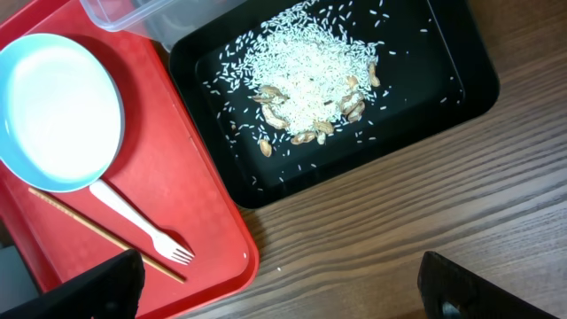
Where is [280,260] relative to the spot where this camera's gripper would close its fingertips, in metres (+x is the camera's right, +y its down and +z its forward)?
(0.000, 0.086, 0.245)

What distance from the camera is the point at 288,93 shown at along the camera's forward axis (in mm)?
305

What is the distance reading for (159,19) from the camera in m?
0.237

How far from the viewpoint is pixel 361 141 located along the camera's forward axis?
30.4cm

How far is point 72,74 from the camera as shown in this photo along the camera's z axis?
34.2cm

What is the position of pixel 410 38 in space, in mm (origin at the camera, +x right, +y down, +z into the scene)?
(129, -119, 283)

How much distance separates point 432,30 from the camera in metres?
0.279

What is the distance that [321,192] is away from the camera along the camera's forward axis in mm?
321

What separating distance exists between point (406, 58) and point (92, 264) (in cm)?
45.7

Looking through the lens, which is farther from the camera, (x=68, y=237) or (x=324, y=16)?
(x=68, y=237)

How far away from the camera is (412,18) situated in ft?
0.920

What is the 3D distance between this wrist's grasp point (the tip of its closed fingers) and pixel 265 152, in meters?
0.230

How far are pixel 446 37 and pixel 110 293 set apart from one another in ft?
1.068

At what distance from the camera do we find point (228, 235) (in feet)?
1.127

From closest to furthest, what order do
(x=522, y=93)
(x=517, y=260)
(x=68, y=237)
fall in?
(x=522, y=93) → (x=517, y=260) → (x=68, y=237)

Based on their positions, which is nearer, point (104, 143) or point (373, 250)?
point (373, 250)

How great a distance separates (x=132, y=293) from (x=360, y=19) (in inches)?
11.71

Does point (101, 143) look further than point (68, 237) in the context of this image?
No

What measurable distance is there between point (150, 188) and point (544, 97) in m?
0.431

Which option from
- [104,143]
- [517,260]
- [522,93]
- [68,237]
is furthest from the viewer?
[68,237]

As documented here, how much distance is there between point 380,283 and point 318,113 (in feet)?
0.672

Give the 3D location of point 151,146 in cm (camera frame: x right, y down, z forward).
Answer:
(-15.5, -1.4, 34.3)

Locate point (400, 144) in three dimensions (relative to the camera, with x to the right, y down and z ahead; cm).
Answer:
(12.0, -1.4, 28.8)

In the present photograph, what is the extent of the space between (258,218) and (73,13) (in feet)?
1.057

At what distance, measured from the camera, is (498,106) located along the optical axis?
0.924 ft

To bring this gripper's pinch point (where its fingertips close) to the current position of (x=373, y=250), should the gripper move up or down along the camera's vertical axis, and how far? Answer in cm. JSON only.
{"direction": "down", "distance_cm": 6.8}

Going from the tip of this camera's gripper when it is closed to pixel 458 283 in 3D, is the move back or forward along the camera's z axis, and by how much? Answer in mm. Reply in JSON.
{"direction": "back", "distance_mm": 20}
